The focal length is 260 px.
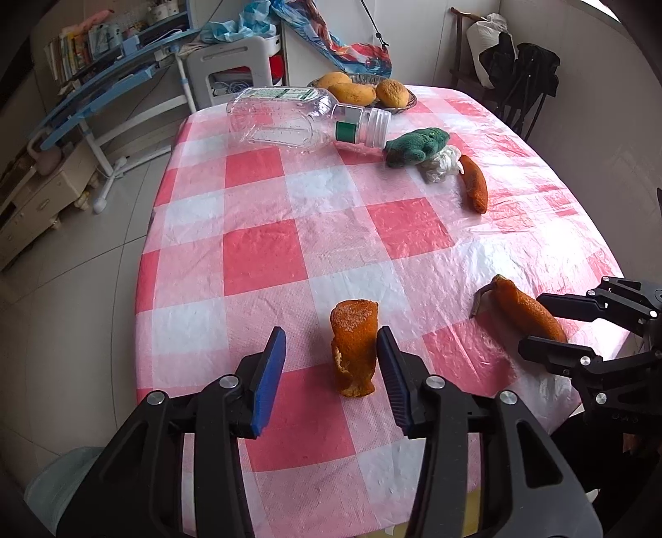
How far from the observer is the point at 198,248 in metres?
0.17

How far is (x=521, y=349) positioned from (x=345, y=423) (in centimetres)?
11.7

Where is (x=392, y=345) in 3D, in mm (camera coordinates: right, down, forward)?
(27, 33, 103)

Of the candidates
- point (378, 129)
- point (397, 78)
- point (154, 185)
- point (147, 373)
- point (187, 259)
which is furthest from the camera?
point (397, 78)

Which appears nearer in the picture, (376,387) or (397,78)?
(376,387)

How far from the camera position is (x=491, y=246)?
177 millimetres

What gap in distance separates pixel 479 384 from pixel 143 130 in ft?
5.49

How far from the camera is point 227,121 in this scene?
27.8cm

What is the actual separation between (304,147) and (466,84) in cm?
136.8

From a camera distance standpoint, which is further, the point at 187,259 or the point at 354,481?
the point at 187,259

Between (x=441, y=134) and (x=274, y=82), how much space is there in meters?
1.00

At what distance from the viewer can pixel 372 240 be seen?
0.18 metres

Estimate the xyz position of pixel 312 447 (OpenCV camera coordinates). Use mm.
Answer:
(-9, 93, 109)

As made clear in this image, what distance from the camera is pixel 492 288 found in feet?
0.49

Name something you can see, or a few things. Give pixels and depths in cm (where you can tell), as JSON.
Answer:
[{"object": "clear plastic bottle", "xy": [286, 120]}, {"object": "green sponge", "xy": [416, 145], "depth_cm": 19.9}, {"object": "crumpled tissue", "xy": [441, 166], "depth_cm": 20.6}, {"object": "short curled orange peel", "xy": [354, 348], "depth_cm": 11.9}, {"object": "pink-checked counter", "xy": [265, 257], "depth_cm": 17.2}]

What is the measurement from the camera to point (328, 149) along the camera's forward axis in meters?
0.24

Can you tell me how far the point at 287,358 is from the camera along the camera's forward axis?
136 mm

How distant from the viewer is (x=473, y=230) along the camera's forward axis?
7.30 inches
